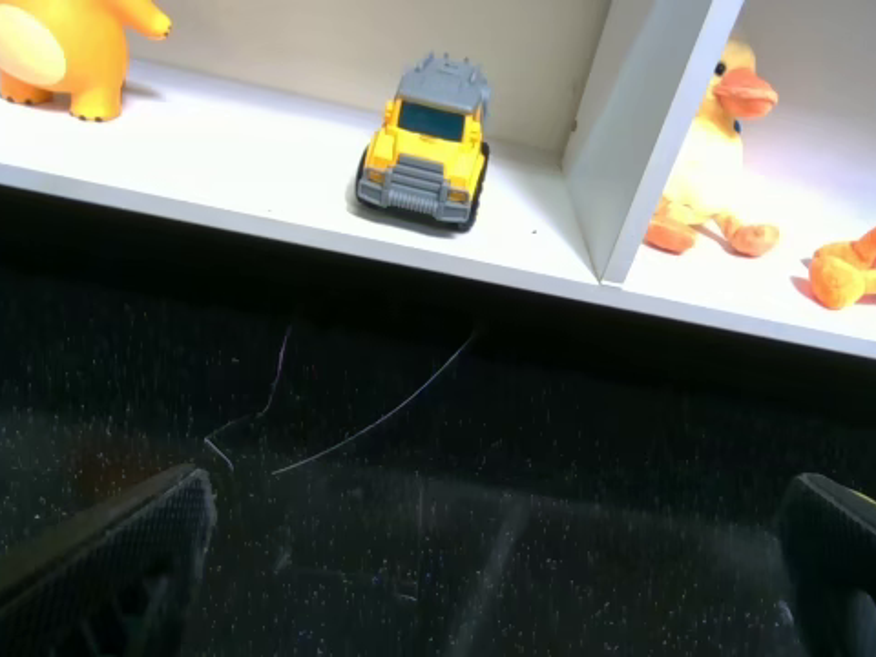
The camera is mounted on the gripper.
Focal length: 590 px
The truck at (426, 156) lies at roughly 28 cm from the camera.
The round orange toy at (57, 44) lies at roughly 29 cm from the camera.
The span of the truck at (426, 156) along its longest direction is 8 cm.
From the image, the width of the truck at (426, 156) is estimated at 5 cm.
